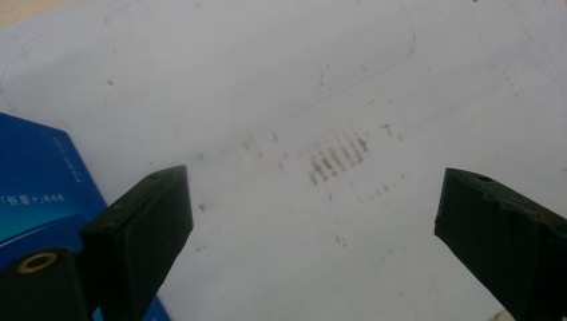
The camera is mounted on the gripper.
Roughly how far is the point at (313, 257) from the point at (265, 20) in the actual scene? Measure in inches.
Around 10.2 inches.
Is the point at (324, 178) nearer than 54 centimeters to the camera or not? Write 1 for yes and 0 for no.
1
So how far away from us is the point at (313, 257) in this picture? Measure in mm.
307 millimeters or so.
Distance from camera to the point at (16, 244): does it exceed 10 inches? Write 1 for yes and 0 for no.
0
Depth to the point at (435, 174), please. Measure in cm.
It's 32.7 centimeters away.
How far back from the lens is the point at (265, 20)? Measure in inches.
It's roughly 12.3 inches from the lens.
